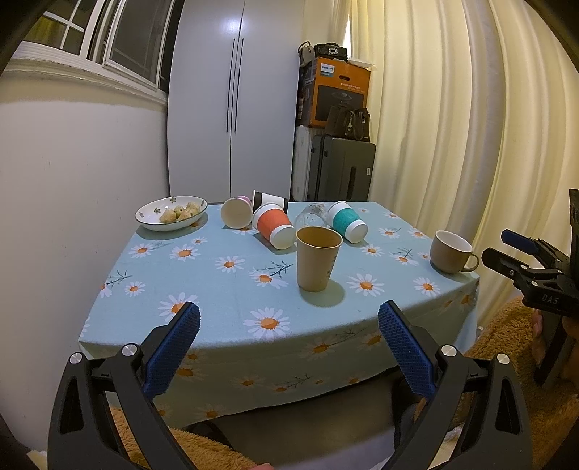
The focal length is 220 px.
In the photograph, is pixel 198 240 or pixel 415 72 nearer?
pixel 198 240

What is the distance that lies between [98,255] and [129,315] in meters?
0.590

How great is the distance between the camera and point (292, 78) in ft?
4.676

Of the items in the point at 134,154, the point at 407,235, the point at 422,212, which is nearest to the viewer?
the point at 407,235

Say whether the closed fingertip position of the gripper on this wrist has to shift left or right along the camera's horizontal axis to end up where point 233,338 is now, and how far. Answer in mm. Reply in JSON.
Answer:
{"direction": "left", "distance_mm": 71}

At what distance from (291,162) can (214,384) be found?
1.748 metres

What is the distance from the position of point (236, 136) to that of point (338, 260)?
1.491 metres

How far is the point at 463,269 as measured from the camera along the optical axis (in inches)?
15.84

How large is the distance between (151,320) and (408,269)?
47.6 cm

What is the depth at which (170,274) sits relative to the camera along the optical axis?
35.3 cm

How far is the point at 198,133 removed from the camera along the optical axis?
57.25 inches

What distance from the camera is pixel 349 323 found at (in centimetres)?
29.5

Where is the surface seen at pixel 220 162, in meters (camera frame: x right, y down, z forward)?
(-0.551, -0.621, 1.617)

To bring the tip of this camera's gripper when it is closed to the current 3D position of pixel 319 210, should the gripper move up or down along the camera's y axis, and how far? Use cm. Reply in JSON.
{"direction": "up", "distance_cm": 10.8}

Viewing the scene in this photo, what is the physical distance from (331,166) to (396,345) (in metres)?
1.396

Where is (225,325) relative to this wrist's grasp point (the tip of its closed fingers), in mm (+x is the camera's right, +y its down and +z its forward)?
(-86, 76, 143)

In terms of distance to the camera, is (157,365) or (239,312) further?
(239,312)

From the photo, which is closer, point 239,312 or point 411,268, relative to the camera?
point 239,312

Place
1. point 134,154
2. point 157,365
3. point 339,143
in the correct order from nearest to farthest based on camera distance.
point 157,365 < point 134,154 < point 339,143

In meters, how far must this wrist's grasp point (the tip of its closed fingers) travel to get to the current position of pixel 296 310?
0.193

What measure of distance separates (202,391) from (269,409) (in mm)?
360

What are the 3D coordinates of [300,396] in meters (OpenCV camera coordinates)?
(0.019, 0.312, 0.375)

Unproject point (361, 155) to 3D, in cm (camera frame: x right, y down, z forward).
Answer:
(47.0, -57.6, 135.5)

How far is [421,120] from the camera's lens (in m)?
0.993

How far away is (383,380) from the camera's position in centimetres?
60.3

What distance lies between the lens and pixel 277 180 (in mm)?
1829

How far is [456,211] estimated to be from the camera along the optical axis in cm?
84.3
